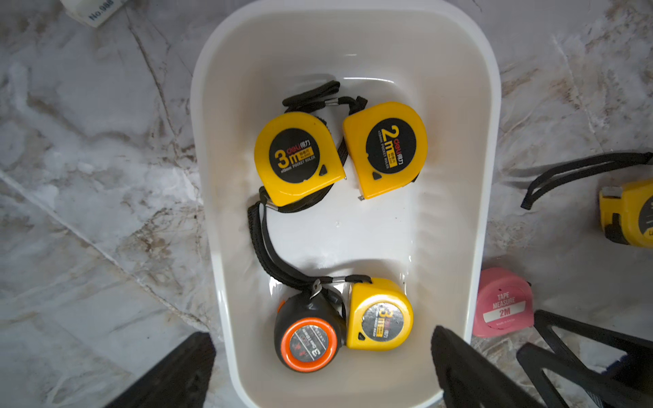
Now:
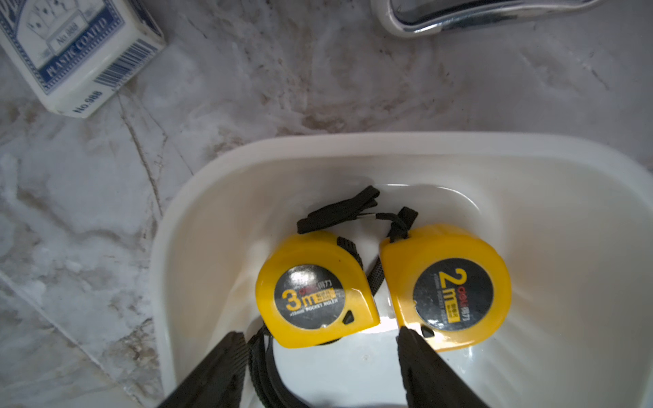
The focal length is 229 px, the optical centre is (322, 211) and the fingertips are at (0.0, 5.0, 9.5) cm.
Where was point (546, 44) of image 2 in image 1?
out of view
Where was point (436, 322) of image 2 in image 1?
[382, 167]
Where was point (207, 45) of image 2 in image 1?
out of view
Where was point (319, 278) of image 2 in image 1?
[301, 139]
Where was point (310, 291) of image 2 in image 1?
[294, 150]
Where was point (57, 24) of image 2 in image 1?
out of view
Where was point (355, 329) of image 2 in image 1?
[328, 180]
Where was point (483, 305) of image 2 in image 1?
[410, 151]
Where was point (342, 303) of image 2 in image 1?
[318, 159]
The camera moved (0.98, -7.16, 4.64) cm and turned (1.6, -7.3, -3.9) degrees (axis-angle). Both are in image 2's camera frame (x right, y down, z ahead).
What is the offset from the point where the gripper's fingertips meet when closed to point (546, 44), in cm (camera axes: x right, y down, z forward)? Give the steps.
In image 1: out of view, so can't triangulate
Estimated depth: about 11.0 cm
Right of the camera: about 10.7 cm
Down from the camera: about -7.6 cm
From the fingertips = (right, down, depth) - fingertips = (10.7, -7.6, 11.0) - (0.0, 5.0, 9.5) = (10.7, -12.6, 1.5) cm
Between the fingers? no
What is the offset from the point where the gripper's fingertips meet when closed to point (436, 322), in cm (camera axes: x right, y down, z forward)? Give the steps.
In image 1: (382, 167)
Lens distortion: small, but non-square pixels can throw off triangulation
Estimated depth: about 11.0 cm
Right of the camera: about 5.5 cm
Down from the camera: about 5.0 cm
From the fingertips = (right, down, depth) - fingertips = (5.5, 5.0, 11.0) - (0.0, 5.0, 9.5) = (5.5, 0.0, 1.5) cm
Between the fingers? no
